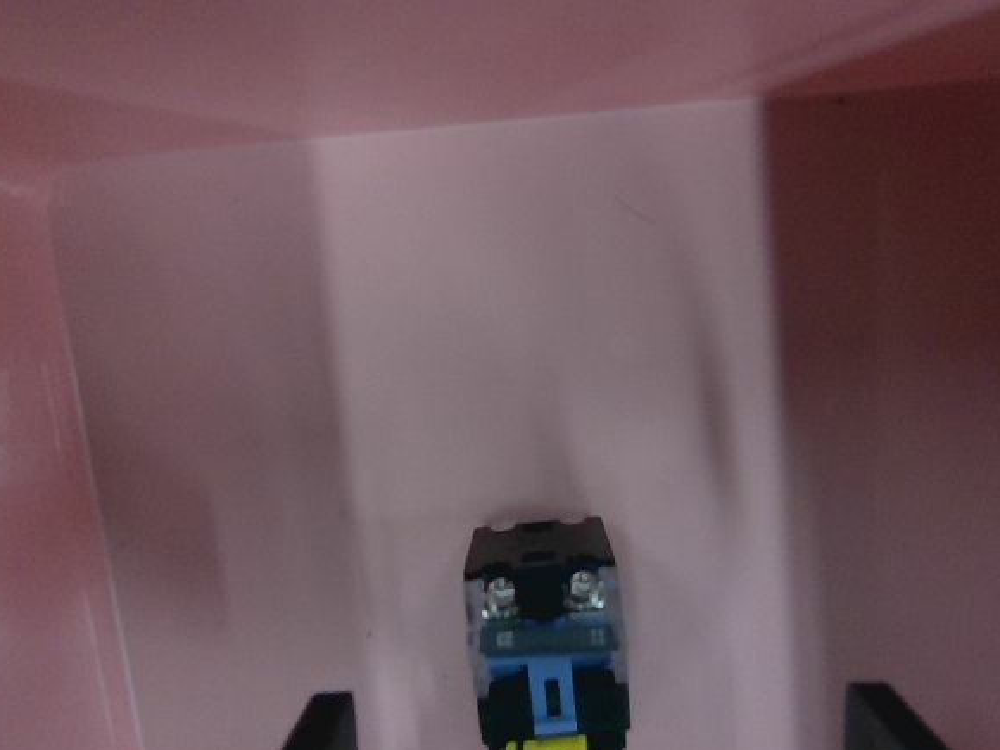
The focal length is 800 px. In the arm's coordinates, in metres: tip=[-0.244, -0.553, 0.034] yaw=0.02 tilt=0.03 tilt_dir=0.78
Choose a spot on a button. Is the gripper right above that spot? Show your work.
Button: pixel (541, 666)
Spot straight below the gripper: (595, 706)
Gap right in the picture ~ -0.010 m
Gap up in the picture ~ 0.011 m
Picture right, in the arm's axes = (cos(yaw), sin(yaw)) = (cos(0.02), sin(0.02)) = (1.000, 0.020)
Picture up, in the arm's axes = (-sin(yaw), cos(yaw)) = (-0.020, 1.000)
Move = gap right * picture right + gap up * picture up = -0.010 * (1.000, 0.020) + 0.011 * (-0.020, 1.000) = (-0.010, 0.011) m
Goal = tip + move = (-0.244, -0.553) + (-0.010, 0.011) = (-0.254, -0.542) m
Distance to move = sqrt((-0.010)**2 + 0.011**2) = 0.015 m
Lined up (within 0.02 m)? 0.015 < 0.02, so yes
